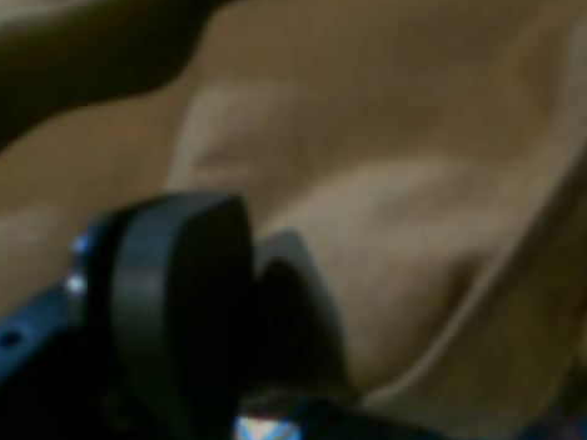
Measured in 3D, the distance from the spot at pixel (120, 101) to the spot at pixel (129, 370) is 8.5cm.
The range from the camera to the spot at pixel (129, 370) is 8.4cm.
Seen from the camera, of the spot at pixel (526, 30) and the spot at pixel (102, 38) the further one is the spot at pixel (102, 38).
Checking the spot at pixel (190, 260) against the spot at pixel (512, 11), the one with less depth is the spot at pixel (190, 260).
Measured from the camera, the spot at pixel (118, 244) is 8.8cm away.
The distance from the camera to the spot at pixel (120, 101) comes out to 15.5cm.
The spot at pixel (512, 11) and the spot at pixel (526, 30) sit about 0.5cm from each other.
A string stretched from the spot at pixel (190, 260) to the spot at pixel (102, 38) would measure 8.0cm.
